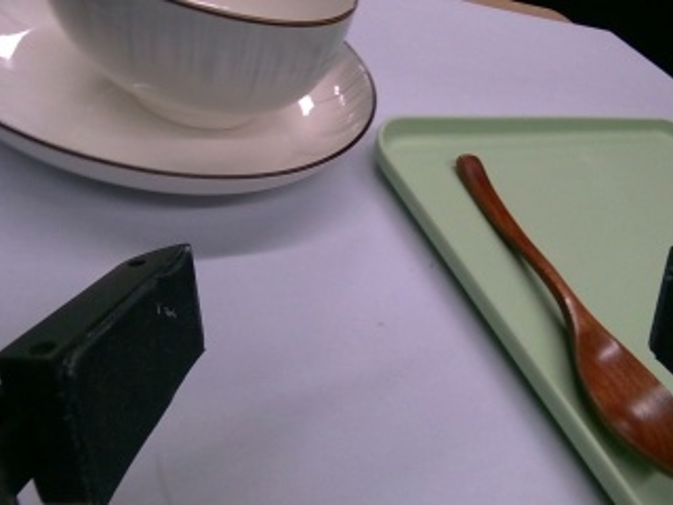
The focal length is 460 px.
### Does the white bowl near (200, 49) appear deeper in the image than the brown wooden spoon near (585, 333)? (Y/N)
N

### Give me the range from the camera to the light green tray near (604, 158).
33.3 cm

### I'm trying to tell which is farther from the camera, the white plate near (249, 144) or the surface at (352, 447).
the white plate near (249, 144)

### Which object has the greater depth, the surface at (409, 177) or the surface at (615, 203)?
the surface at (615, 203)

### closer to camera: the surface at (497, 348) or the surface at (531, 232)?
the surface at (497, 348)

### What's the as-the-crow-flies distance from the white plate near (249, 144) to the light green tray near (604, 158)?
27.4 cm

